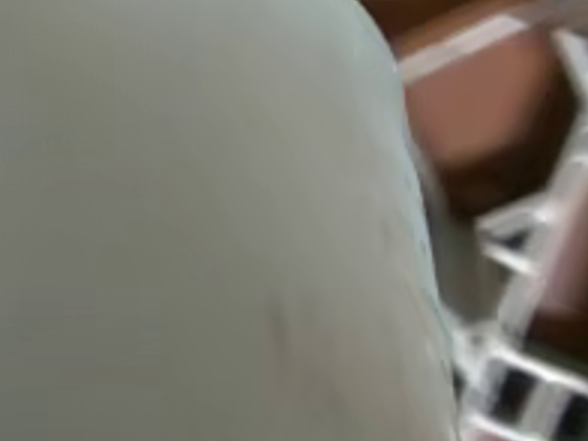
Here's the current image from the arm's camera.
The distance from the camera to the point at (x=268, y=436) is 7.8 cm.
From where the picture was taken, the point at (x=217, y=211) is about 8.3 cm away.
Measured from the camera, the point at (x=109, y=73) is 8.6 cm away.
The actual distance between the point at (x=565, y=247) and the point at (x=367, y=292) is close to 14.0 cm.
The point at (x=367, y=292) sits 8.9 cm from the camera.
